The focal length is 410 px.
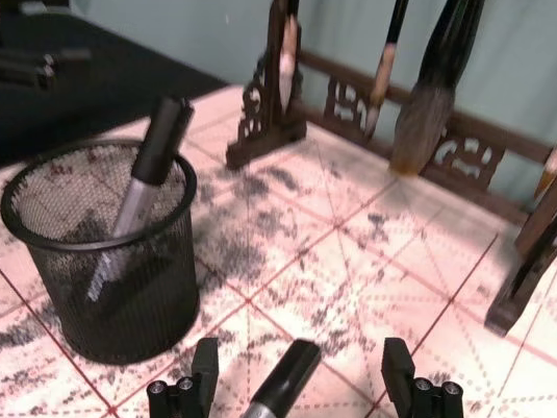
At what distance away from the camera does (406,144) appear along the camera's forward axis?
10.73 inches

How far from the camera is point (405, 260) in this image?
30.5 cm

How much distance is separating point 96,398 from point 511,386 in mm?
233

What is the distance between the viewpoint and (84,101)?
46.9 centimetres

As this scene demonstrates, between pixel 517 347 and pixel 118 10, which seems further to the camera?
pixel 118 10

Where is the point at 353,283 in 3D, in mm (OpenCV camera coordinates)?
(52, 51, 283)

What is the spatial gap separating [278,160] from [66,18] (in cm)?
54.4

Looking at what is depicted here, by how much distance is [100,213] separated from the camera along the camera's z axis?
0.856ft

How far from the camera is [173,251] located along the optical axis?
0.666 ft

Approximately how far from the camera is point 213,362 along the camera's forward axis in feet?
0.482

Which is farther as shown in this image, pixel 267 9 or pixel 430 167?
pixel 267 9

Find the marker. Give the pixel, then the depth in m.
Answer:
(269, 402), 0.202 m

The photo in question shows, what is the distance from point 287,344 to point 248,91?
21.3cm

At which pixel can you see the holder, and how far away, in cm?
(108, 253), 17.6 cm

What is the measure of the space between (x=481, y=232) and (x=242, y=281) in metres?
0.205

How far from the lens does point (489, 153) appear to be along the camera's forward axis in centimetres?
27.3

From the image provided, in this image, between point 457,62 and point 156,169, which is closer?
point 156,169

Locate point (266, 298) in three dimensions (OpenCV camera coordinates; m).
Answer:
(-0.008, 0.059, 0.270)

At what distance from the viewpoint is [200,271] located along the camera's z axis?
284 millimetres
